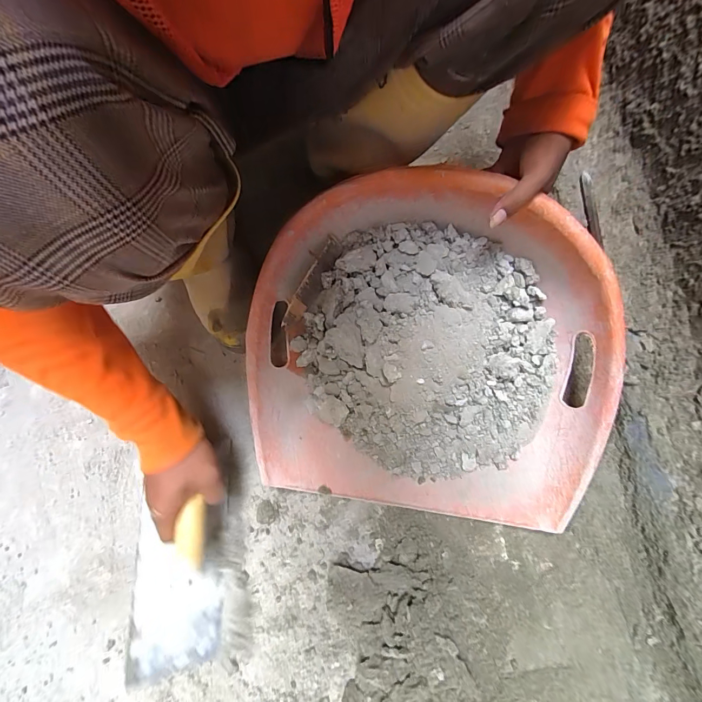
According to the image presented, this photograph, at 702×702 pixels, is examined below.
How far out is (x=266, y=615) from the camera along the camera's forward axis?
414mm

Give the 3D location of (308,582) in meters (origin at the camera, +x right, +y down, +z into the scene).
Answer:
(-0.053, 0.287, 0.421)

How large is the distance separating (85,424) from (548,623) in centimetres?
66.4

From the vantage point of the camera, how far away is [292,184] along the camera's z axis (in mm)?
527

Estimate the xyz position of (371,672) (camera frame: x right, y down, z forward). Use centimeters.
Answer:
(2.3, 35.3, 37.2)

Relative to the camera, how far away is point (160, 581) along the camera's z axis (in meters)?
0.39

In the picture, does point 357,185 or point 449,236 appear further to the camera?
point 449,236

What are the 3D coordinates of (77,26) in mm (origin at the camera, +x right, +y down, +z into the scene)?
(-101, -120, 126)

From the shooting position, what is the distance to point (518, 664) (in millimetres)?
388

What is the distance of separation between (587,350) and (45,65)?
56.0 centimetres

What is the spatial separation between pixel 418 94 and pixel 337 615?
57.5 cm

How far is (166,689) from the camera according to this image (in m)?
0.39

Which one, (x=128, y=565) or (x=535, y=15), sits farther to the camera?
(x=128, y=565)

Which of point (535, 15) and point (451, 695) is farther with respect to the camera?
point (451, 695)

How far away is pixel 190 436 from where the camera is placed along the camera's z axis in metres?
0.35

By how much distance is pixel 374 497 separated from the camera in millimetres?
431

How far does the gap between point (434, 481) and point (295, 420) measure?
0.649 feet

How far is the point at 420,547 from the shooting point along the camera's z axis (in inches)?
15.94

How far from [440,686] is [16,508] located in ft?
1.91

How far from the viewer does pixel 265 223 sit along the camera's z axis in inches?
20.72

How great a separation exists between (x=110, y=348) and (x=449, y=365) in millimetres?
370

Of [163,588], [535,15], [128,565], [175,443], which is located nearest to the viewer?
[535,15]

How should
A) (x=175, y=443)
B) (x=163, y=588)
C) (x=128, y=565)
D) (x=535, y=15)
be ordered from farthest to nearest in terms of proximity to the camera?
1. (x=128, y=565)
2. (x=163, y=588)
3. (x=175, y=443)
4. (x=535, y=15)
